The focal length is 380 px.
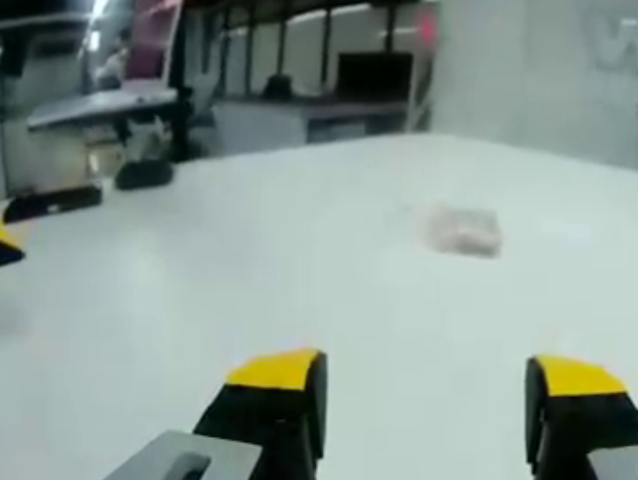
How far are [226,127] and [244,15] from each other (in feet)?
9.387

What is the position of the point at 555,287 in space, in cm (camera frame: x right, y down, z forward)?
(19.2, 4.6, 26.8)

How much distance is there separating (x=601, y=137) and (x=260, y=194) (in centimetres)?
247.6

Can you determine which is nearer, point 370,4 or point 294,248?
point 294,248

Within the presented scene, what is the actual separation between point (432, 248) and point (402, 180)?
257 millimetres

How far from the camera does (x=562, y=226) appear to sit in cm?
38.4

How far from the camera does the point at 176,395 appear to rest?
0.614ft

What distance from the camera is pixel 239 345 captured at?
0.754ft

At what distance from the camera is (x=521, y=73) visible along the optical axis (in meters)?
2.083

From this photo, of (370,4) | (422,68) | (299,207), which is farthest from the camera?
(370,4)

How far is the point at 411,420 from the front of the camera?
171 millimetres

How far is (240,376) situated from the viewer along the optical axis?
9.6cm

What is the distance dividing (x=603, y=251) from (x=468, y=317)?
20.8 cm

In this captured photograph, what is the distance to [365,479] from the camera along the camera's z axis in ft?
0.465

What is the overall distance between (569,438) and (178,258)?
33.1cm

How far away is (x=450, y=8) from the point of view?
7.364 feet

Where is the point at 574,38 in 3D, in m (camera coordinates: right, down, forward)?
(1.671, -1.350, 1.832)

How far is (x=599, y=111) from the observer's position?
1877 millimetres

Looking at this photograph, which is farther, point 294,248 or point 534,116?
point 534,116

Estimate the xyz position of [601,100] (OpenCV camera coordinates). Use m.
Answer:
(1.833, -0.895, 1.844)

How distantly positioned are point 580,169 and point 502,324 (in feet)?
2.233

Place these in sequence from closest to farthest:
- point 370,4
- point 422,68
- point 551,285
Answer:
point 551,285
point 422,68
point 370,4
